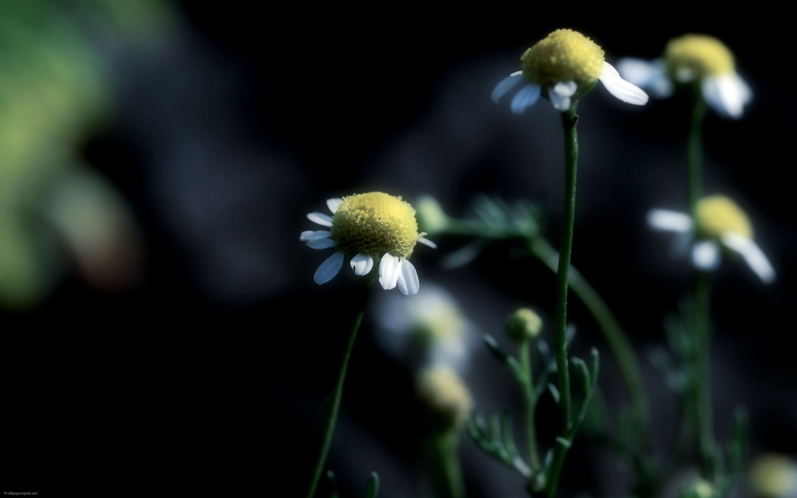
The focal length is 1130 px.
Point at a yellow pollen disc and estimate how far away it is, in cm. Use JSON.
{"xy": [375, 225], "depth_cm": 11.2}
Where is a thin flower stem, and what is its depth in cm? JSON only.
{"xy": [700, 299], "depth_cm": 14.8}
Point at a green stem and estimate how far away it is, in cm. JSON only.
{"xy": [561, 287], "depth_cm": 10.2}
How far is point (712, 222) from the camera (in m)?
0.159
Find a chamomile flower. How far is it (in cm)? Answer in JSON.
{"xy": [565, 74], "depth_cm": 10.6}
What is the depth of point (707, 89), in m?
0.156
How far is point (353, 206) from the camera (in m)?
0.114
